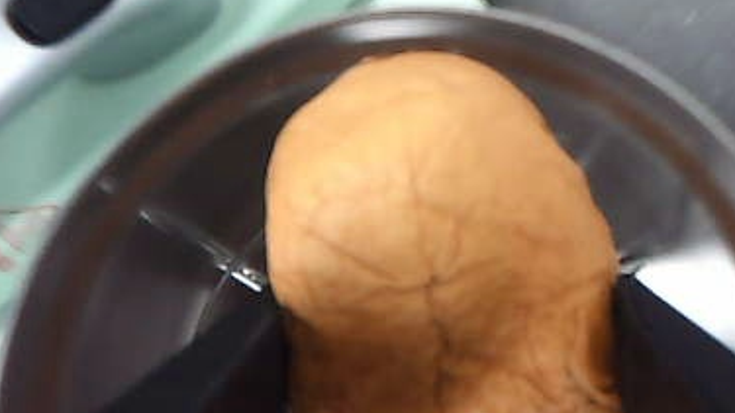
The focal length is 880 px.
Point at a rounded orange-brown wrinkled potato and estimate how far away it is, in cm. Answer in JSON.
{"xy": [443, 255], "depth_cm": 10.8}
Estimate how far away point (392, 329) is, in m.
0.108
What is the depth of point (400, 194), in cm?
10.9
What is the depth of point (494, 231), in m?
0.110
